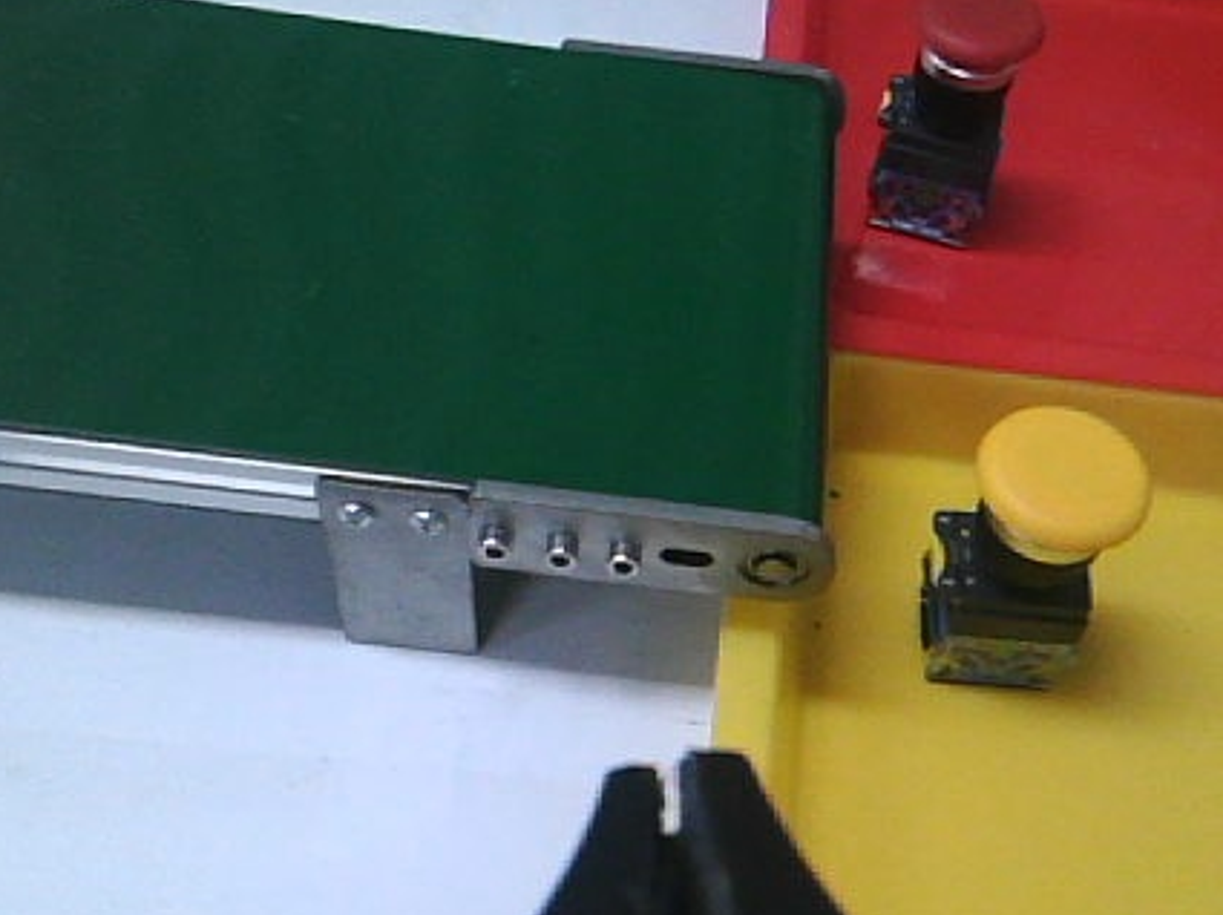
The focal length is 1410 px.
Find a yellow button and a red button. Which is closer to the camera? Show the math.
Yellow button: at (1066, 487), depth ≈ 30.7 cm
Red button: at (982, 27), depth ≈ 40.1 cm
Depths: 30.7 < 40.1
Answer: yellow button
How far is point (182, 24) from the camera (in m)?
0.384
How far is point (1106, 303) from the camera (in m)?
0.445
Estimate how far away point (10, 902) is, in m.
0.315
